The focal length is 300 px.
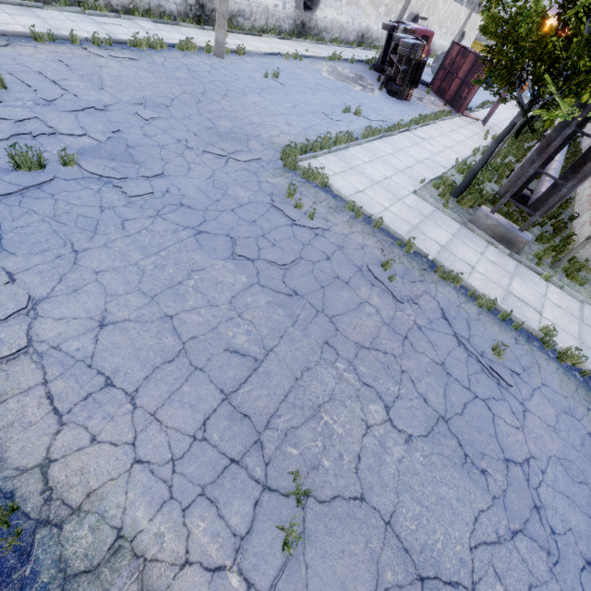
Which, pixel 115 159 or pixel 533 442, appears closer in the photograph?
pixel 533 442

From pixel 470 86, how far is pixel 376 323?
23069 millimetres

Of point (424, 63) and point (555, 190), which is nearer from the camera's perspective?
point (555, 190)

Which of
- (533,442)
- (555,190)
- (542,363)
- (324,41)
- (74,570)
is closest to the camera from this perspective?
(74,570)

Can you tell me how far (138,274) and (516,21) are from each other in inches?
446

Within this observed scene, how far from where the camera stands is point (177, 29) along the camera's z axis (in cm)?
1477

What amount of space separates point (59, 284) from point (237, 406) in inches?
130

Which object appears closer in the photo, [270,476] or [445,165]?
[270,476]

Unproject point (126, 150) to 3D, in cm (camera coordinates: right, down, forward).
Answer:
(-398, -339, 694)

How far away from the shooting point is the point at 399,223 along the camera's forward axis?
28.5 feet

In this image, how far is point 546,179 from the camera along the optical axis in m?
11.7

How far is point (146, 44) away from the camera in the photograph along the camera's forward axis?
38.8ft

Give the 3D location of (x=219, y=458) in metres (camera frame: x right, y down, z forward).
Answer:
(-0.94, 2.01, 3.65)

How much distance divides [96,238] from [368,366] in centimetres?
530

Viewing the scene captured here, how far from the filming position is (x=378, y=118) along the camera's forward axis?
47.9ft

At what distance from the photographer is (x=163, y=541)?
10.0 ft

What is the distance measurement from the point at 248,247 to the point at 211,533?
4.64m

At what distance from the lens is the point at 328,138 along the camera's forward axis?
997 centimetres

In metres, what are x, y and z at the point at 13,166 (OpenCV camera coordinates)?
(-5.36, -2.45, 5.62)

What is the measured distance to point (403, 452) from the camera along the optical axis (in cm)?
435

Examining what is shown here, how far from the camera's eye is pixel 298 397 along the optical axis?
14.4ft

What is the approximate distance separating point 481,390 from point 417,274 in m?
2.85

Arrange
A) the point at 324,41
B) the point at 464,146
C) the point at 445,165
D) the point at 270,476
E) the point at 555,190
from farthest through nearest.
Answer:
the point at 324,41 → the point at 464,146 → the point at 445,165 → the point at 555,190 → the point at 270,476
